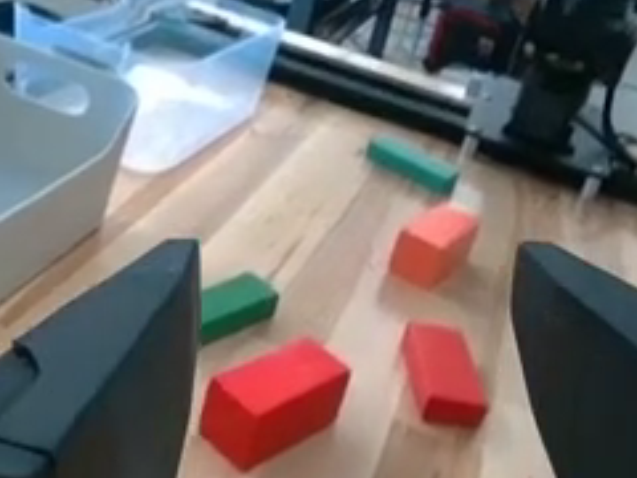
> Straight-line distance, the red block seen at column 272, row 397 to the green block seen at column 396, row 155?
approx. 35.0 cm
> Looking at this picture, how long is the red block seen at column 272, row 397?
approx. 6.7 cm
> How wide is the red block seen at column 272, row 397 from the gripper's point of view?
approx. 3.9 cm
